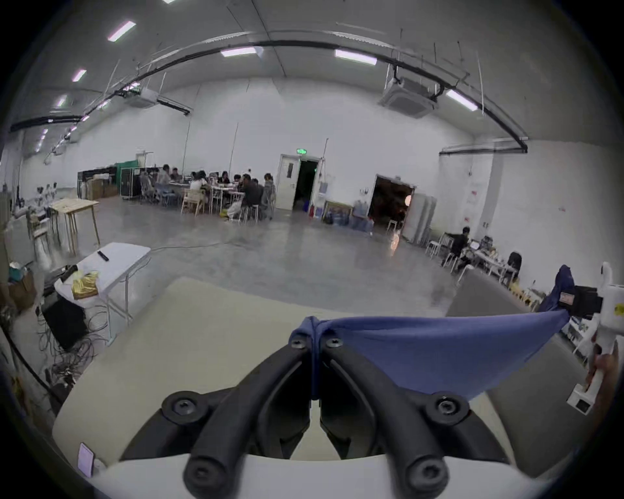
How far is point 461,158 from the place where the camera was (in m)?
5.414

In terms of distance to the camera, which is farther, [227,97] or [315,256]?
[227,97]

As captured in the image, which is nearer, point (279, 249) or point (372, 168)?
point (279, 249)

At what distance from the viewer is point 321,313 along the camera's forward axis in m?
1.093

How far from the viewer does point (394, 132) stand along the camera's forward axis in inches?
214.20

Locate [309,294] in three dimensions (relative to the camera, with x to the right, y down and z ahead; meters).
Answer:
(-0.037, 0.533, 2.150)

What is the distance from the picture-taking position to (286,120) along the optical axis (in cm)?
551.2

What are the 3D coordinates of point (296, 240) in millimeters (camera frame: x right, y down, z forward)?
(-329, -192, 3918)

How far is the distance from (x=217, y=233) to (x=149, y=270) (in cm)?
174.9

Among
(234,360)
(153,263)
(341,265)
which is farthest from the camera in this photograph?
(341,265)

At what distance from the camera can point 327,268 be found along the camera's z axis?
116.72 inches

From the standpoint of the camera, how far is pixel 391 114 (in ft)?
17.016

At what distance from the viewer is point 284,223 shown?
199.57 inches

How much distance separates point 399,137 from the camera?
548.3cm

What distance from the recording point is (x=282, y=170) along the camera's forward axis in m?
6.192

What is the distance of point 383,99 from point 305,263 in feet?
11.470

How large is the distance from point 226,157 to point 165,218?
367.9 centimetres

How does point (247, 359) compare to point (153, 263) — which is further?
point (153, 263)

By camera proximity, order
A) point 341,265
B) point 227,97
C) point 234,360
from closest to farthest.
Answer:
point 234,360
point 341,265
point 227,97

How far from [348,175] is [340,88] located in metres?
3.398

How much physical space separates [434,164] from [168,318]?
8.264 meters

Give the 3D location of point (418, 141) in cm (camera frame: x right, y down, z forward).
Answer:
(397.5, -409.4, 544.9)

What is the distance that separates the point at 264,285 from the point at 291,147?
550.2cm
